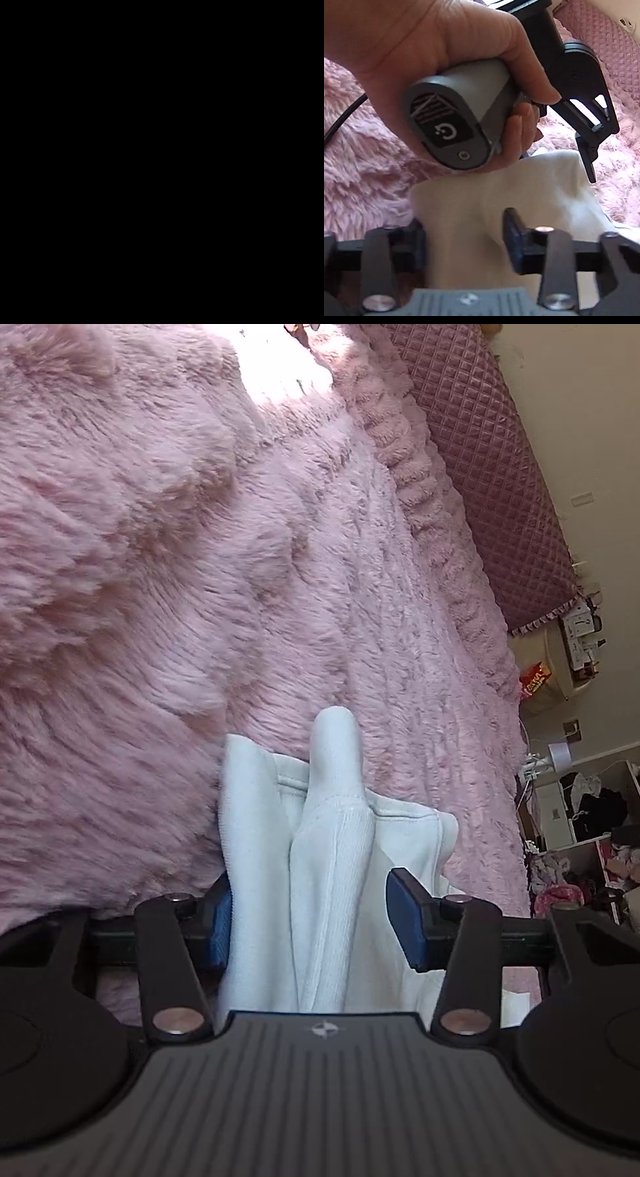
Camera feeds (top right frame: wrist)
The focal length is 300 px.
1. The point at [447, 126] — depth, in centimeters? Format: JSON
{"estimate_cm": 11.7}
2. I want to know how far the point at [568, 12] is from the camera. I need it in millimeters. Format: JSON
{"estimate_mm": 1903}
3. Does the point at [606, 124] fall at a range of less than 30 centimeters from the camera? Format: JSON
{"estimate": true}
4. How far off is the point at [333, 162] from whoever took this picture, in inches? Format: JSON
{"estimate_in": 5.5}
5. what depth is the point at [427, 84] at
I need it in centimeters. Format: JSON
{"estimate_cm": 10.6}
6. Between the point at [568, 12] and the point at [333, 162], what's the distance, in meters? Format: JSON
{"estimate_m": 2.145}
